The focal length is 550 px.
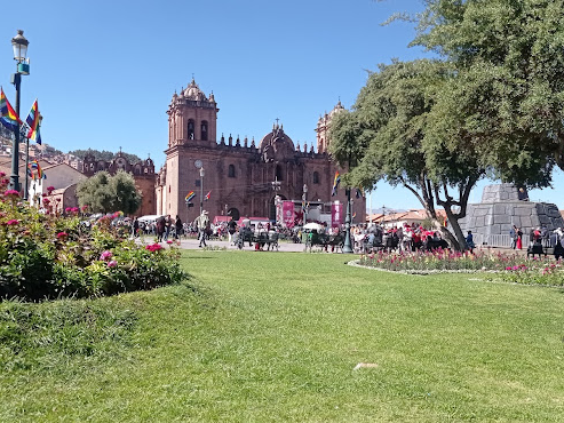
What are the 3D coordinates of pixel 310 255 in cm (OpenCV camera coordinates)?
(101, 156, 1967)

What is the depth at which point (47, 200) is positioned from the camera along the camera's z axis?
7338 mm

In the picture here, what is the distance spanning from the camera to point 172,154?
185ft

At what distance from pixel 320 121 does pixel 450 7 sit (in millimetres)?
62045

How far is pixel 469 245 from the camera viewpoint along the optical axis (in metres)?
21.8

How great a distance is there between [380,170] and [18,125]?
13349 mm

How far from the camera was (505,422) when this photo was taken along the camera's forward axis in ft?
11.4

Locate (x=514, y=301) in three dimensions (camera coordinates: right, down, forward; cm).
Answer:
(368, 142, 888)

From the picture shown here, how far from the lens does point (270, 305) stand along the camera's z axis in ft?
23.3

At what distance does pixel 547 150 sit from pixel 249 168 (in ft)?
175

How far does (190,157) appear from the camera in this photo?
55.5 meters

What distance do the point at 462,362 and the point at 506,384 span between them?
585mm

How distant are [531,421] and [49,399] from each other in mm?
3055

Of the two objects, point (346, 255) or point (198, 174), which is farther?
point (198, 174)

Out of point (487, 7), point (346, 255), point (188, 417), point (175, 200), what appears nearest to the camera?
point (188, 417)

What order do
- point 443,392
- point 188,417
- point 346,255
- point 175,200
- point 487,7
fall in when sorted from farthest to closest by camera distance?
point 175,200
point 346,255
point 487,7
point 443,392
point 188,417

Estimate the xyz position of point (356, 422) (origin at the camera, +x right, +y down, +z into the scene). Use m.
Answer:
(0.45, 1.27, 3.35)

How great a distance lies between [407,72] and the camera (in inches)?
809

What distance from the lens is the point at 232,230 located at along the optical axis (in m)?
32.4

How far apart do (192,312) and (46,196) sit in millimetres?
4160

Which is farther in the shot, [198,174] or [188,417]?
[198,174]

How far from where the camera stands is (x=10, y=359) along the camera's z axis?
3.92 meters

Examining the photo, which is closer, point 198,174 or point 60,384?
point 60,384
